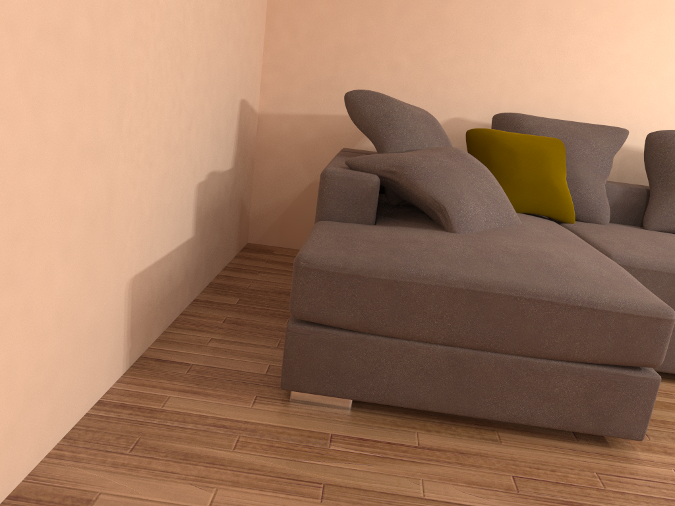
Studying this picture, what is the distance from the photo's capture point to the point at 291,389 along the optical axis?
2043mm

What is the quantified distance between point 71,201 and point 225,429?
840mm

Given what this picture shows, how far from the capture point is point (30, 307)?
1463 millimetres

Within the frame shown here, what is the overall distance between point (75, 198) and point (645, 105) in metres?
3.46

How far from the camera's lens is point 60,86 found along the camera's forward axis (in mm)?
1465

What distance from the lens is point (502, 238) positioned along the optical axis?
2340mm

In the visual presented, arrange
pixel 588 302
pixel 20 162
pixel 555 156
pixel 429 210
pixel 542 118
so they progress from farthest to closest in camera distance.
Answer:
pixel 542 118 > pixel 555 156 > pixel 429 210 > pixel 588 302 > pixel 20 162

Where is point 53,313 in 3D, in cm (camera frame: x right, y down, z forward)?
(-77, 16, 158)

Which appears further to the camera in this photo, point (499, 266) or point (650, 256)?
point (650, 256)

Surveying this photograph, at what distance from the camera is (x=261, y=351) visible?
8.03 feet

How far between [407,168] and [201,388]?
1215 millimetres

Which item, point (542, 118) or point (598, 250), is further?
point (542, 118)

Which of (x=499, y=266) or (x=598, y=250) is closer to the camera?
(x=499, y=266)

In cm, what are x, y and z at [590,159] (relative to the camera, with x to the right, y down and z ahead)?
(142, -53, 328)

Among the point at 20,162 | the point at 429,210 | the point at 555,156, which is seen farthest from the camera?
the point at 555,156

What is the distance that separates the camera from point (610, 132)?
3390 mm

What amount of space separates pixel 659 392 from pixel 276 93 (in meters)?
2.76

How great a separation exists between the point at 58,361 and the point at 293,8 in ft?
9.21

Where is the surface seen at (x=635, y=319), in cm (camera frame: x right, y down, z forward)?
(96, 22, 189)

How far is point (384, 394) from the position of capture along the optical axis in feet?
6.63

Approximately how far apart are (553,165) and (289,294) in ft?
5.24

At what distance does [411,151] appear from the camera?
278 cm

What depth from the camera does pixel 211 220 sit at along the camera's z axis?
3.06 m
